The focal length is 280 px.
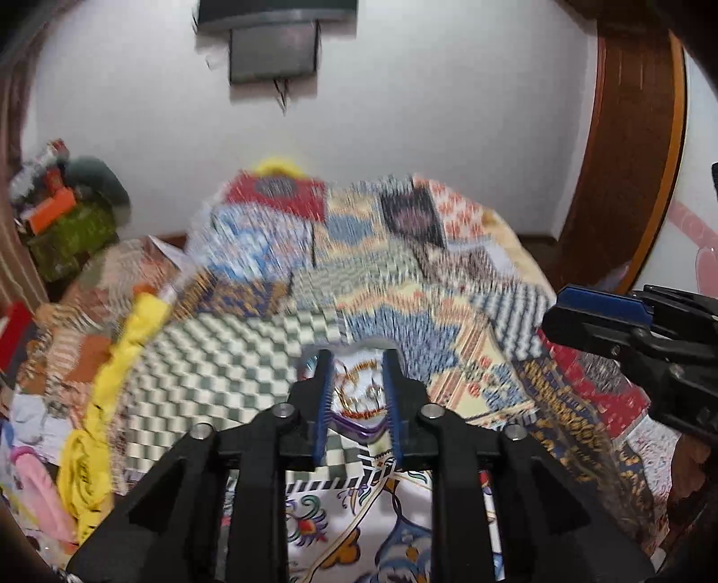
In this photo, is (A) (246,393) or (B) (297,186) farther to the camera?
(B) (297,186)

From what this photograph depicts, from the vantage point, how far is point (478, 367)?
250 millimetres

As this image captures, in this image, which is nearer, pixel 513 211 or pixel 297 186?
pixel 297 186

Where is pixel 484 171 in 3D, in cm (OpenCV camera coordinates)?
(76.9, -72.8, 146.6)

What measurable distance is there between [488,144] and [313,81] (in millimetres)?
1048

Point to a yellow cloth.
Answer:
(112, 372)

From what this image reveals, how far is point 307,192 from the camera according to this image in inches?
25.94

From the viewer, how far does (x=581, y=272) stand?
1.50 meters

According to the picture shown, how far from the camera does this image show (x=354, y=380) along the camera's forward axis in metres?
0.24

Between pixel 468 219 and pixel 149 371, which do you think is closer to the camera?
pixel 149 371

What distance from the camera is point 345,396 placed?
225 millimetres

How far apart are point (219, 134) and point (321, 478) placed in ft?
4.66

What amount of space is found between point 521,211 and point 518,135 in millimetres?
584

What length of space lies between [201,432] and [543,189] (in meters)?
2.22

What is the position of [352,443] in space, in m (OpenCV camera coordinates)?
(-0.006, 0.133, 0.212)

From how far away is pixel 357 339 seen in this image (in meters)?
0.27

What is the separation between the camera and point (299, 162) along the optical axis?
1262 millimetres

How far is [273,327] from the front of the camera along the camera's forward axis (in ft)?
0.96
